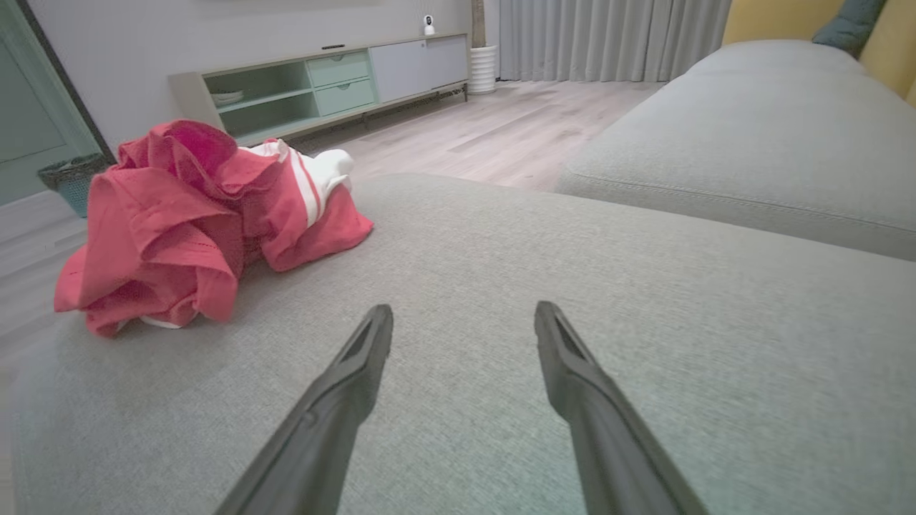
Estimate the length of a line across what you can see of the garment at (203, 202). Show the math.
Actual span ≈ 13.4 cm
Edges: (193, 122), (220, 320)
Span in pixels = √((220 - 193)² + (320 - 122)²) = 200 px
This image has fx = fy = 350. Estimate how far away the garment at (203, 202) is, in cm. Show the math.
Depth = focal length × actual span / span in pixels = 350 × 13.4 / 200 = 23.4 cm
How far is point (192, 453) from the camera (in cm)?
17.6
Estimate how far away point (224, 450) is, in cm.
17.4
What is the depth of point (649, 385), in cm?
16.4
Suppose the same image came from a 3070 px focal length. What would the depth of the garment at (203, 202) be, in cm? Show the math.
Depth = focal length × actual span / span in pixels = 3070 × 13.4 / 200 = 205.7 cm
